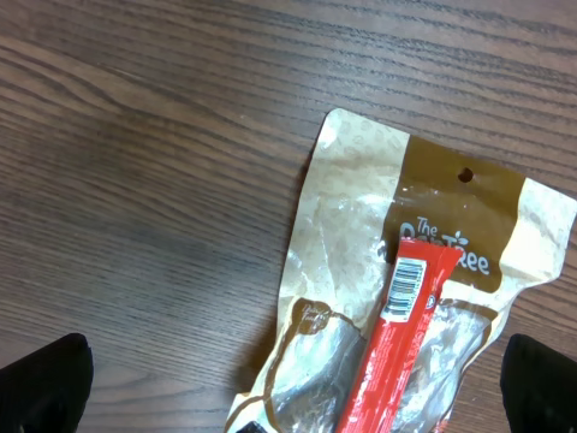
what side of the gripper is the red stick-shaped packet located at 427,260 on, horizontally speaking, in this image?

right

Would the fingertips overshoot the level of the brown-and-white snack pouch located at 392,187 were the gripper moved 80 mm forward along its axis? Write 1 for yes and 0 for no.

0

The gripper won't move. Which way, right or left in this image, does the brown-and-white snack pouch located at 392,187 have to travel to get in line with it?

left

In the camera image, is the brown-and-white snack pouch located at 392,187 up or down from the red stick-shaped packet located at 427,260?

up

